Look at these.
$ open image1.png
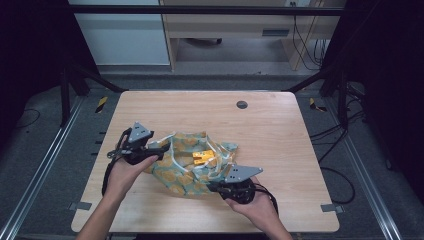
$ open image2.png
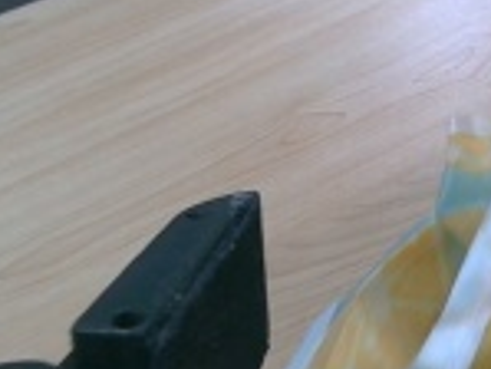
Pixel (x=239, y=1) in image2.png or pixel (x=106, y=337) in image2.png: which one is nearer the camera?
Pixel (x=106, y=337) in image2.png.
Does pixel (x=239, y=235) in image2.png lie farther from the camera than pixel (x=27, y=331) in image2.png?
No.
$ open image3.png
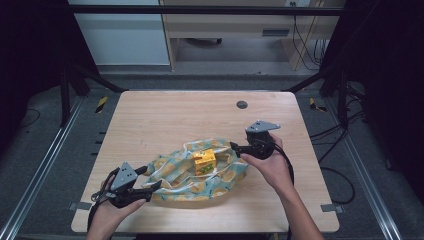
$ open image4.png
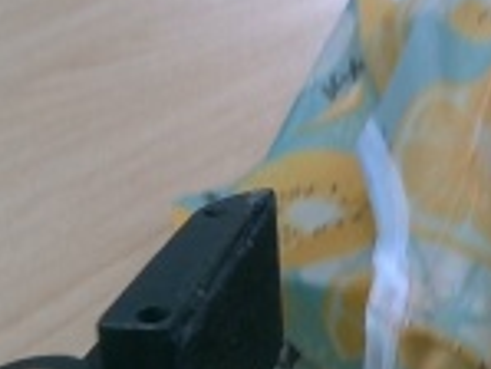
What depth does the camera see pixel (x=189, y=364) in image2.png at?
0.077 m.
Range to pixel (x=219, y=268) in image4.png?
0.083 m.
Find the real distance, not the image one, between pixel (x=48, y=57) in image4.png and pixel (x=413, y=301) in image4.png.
0.213 m.
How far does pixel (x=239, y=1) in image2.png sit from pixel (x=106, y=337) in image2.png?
0.347 m.
